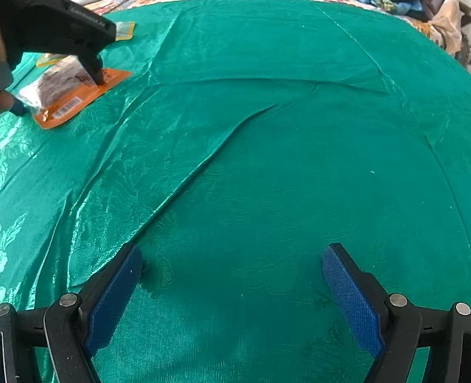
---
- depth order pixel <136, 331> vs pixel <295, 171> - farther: pixel <295, 171>
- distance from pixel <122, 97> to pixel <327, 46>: 0.229 metres
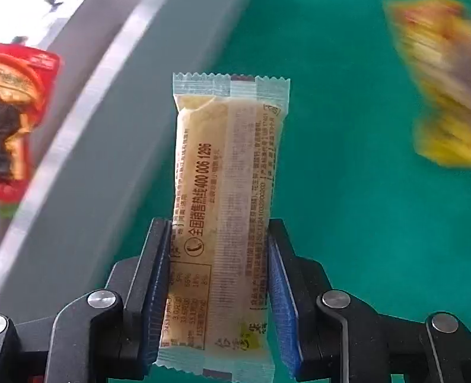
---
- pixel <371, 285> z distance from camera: 0.207 metres
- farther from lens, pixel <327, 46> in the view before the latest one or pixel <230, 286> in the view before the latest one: pixel <327, 46> in the view before the latest one
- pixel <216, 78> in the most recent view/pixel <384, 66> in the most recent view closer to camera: pixel <216, 78> in the most recent view
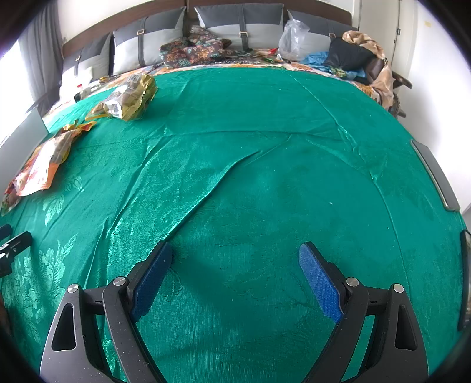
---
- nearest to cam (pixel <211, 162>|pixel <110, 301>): pixel <110, 301>
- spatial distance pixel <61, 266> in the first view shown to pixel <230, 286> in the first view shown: 0.092 metres
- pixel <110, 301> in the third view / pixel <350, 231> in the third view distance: 0.158 metres
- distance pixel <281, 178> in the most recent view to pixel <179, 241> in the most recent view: 0.097 metres
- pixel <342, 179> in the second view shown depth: 0.249 metres
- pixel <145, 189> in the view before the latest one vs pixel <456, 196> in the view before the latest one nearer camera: pixel <456, 196> in the view before the latest one
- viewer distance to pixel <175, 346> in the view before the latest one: 0.105 metres
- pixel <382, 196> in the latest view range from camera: 0.137 metres
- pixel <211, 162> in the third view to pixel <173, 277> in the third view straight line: 0.106 metres
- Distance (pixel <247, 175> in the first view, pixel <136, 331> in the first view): 0.101 metres
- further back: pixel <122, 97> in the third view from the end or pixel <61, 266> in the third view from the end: pixel <122, 97> in the third view from the end
